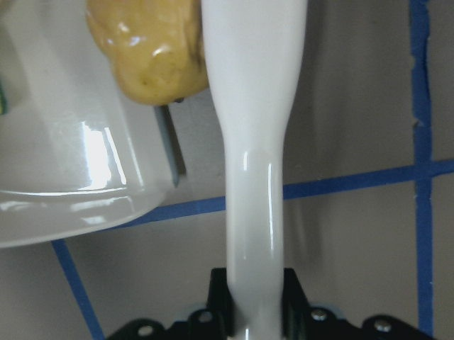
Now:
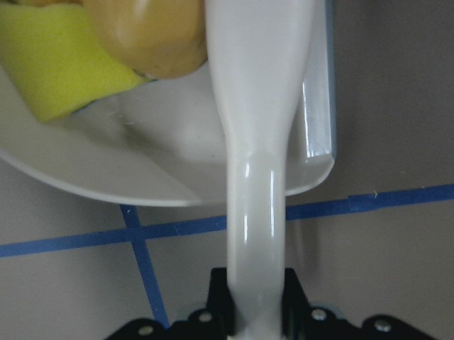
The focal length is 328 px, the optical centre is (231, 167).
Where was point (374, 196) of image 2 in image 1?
hidden
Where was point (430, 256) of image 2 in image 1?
[333, 244]
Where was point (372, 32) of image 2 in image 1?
hidden
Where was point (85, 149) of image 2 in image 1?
out of view
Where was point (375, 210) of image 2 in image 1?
hidden
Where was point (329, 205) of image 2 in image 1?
hidden
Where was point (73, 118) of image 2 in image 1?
out of view
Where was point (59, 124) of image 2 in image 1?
out of view
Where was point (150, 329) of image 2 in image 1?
on the gripper
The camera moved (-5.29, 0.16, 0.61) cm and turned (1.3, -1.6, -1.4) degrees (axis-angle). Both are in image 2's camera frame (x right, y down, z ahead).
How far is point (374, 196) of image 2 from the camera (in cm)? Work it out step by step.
Match in image 1: hidden, so can't triangulate
Depth by eye ≈ 19.5 cm
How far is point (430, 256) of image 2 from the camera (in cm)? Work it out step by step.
Match in image 1: (333, 244)
Lens distortion: small
With the camera's turn undone = (333, 244) rotated by (-1.3, 1.6, 1.4) degrees = (342, 255)
Disparity in x = 342 − 430 = -88 px
Pixels from centre = 342 − 231 = 111 px
Depth = (focal length × move right − pixels from centre × move ahead) ÷ disparity = (328 × (-5.29) − 111 × 0.61) ÷ (-88) = (-1735.12 − 67.71) ÷ (-88) = -1802.83 ÷ (-88) = 20.5 cm
